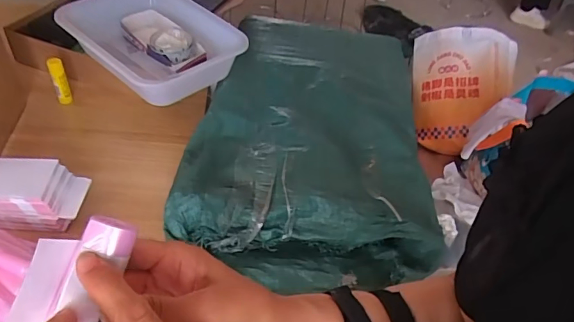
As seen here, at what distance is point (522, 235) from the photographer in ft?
0.933

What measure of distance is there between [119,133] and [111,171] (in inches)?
4.31

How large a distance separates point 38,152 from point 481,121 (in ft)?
2.827

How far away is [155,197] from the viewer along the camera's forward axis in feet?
2.658

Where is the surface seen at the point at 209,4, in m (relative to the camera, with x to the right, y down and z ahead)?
(-0.225, -0.461, 1.297)

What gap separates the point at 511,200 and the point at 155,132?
0.751m

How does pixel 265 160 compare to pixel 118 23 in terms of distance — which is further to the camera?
pixel 118 23

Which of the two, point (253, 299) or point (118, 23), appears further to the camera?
point (118, 23)

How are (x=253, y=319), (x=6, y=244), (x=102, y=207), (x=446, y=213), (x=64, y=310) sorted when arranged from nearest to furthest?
(x=64, y=310)
(x=253, y=319)
(x=6, y=244)
(x=102, y=207)
(x=446, y=213)

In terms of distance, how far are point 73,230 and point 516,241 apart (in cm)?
66.6

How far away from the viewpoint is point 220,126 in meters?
0.860

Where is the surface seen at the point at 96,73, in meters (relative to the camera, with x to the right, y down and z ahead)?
(-0.431, -0.199, 1.021)

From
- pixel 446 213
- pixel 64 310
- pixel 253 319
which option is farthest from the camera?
pixel 446 213

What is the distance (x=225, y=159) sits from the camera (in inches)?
32.30

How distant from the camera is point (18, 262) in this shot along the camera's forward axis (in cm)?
59.6

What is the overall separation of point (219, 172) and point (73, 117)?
1.208 ft

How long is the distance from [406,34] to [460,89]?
1934mm

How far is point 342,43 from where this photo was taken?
1.144 meters

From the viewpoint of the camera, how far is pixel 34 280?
24.9 cm

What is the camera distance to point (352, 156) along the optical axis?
0.847 m

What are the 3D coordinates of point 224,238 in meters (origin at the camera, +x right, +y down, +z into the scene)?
(-0.100, 0.125, 0.715)

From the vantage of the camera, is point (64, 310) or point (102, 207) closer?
point (64, 310)

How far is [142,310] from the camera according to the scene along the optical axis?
23.5cm
